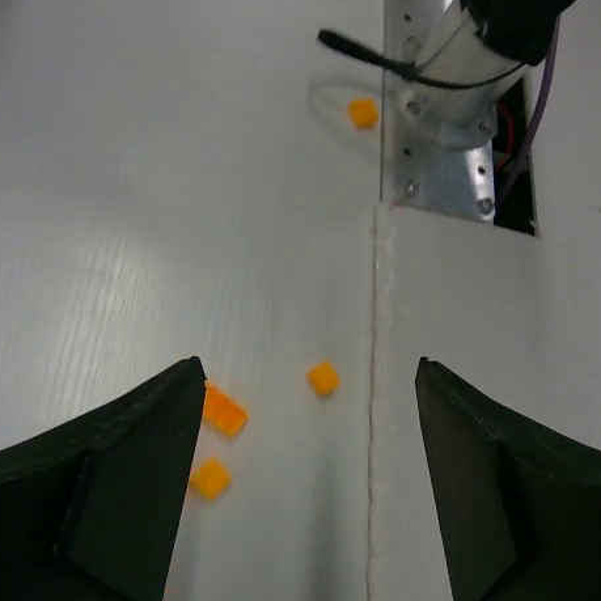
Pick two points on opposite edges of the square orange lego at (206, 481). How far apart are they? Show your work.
Real size ≈ 1.7 cm
Endpoints: (197, 490), (224, 467)
Size in the image = √((224 − 197)² + (490 − 467)²) = 35 px
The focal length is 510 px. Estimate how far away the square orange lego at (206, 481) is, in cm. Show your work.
Distance = focal length × real size ÷ size in the image = 510 × 1.7 ÷ 35 = 24.8 cm
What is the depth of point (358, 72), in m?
0.376
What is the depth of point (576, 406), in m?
0.351
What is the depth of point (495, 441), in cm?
8.6
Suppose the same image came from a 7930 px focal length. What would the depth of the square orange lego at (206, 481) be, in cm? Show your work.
Distance = focal length × real size ÷ size in the image = 7930 × 1.7 ÷ 35 = 385.2 cm
